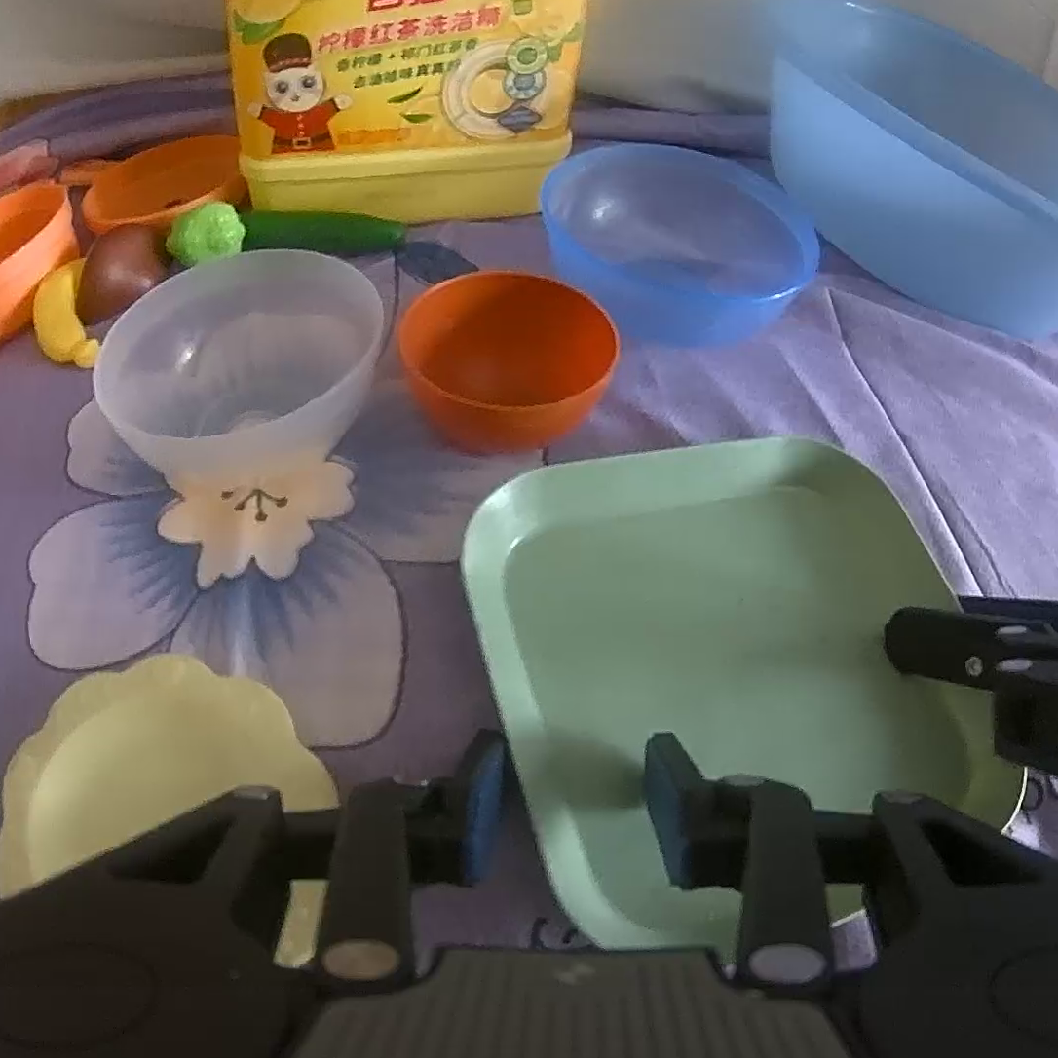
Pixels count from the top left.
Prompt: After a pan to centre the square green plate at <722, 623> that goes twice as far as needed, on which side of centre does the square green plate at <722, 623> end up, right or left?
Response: Left.

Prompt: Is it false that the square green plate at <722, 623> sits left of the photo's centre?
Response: Yes.

